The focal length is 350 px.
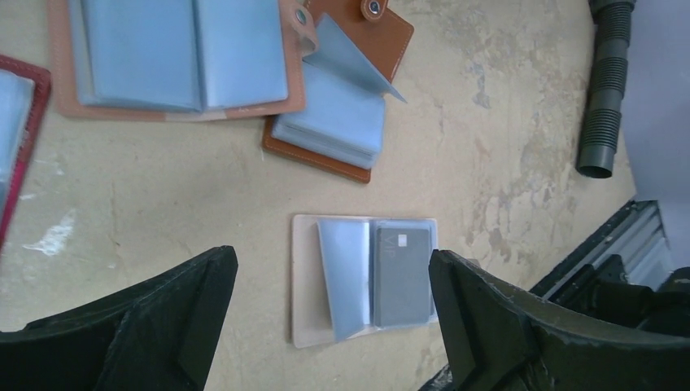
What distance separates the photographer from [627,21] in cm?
56.2

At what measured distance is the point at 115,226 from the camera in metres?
0.224

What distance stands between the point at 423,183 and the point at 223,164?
200 millimetres

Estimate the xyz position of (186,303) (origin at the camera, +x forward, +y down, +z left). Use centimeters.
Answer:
(10.3, 3.1, 4.8)

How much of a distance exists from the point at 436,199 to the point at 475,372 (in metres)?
0.285

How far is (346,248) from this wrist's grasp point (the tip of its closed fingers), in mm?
152

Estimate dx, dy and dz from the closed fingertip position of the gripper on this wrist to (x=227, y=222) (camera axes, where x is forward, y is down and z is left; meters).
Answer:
(0.112, -0.005, 0.084)

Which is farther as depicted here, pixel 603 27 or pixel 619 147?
pixel 619 147

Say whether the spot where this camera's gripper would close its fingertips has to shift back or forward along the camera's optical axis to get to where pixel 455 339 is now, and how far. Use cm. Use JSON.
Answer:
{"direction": "back", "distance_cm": 3.4}

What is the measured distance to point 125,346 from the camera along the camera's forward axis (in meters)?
0.075

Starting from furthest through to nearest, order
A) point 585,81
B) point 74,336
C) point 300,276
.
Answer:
point 585,81
point 300,276
point 74,336

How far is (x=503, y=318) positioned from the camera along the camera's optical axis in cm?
8.1

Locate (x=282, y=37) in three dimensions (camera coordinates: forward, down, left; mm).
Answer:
(254, -115, 49)

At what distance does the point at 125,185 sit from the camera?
0.752ft

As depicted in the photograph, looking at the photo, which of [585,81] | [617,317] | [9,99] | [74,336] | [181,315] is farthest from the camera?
[585,81]

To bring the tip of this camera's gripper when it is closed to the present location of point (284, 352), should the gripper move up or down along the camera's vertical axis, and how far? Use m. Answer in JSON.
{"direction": "down", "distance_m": 0.098}

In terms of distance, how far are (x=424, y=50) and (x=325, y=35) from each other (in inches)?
6.51

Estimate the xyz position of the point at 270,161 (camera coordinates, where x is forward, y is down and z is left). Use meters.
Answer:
(0.282, -0.028, 0.063)

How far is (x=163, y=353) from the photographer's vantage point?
91mm

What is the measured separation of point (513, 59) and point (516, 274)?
0.924 ft

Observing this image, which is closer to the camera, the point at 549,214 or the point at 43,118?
the point at 43,118

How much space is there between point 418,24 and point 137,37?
27.8 centimetres

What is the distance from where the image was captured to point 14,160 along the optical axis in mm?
197

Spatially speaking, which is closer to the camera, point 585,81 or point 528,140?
point 528,140

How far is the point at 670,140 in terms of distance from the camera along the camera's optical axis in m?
0.608

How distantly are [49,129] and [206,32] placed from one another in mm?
117

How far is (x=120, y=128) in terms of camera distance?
23.0 cm
